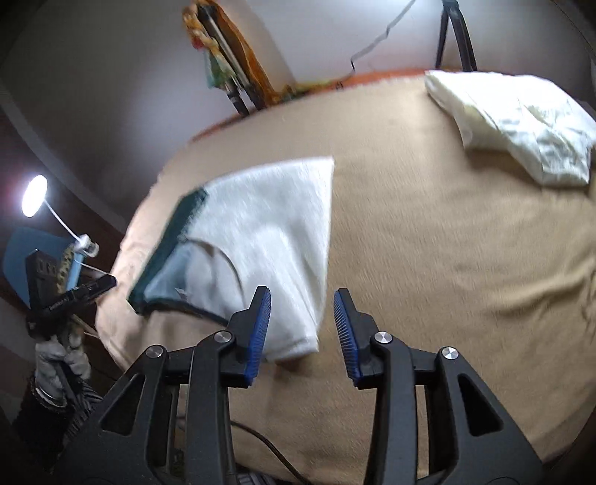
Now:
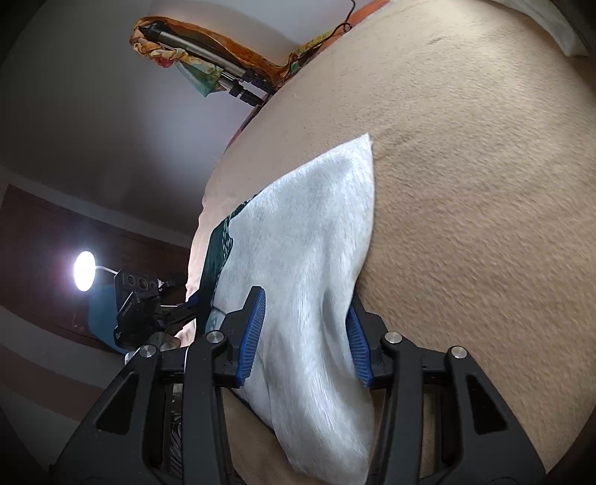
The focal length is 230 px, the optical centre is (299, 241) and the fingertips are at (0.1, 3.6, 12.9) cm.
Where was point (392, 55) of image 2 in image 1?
[363, 119]
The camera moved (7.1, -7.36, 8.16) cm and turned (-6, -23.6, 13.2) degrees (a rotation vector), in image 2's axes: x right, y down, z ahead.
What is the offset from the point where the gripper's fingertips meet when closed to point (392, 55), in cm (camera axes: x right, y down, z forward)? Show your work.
Match in image 1: (363, 119)
Lens distortion: too large to triangulate
Depth by eye: about 12.1 cm
Right of the camera: about 7.2 cm
Down from the camera: about -14.2 cm
From the fingertips = (right, down, depth) - fingertips = (7.2, -14.2, 12.1) - (0.1, 3.6, 12.9) = (7.1, -17.8, -0.8) cm
If I closed now, would that point be between the fingertips? no
